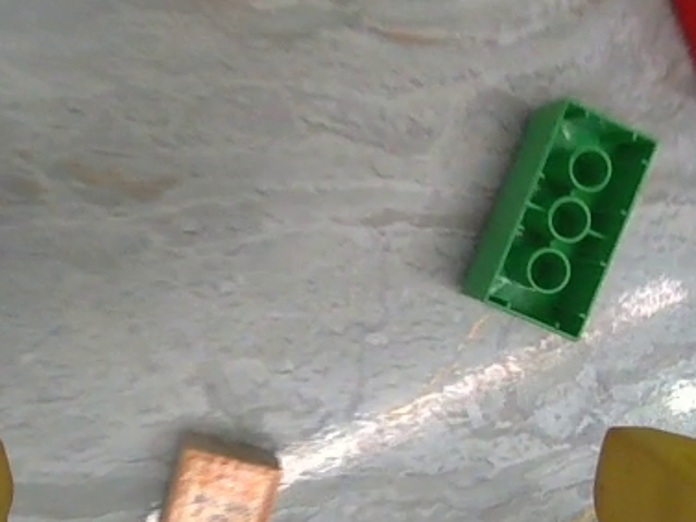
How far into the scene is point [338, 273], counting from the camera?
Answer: About 0.224 metres.
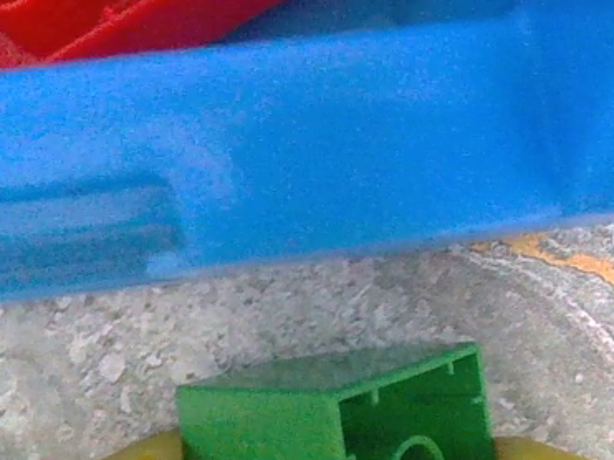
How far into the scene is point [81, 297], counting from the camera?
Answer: About 0.100 metres.
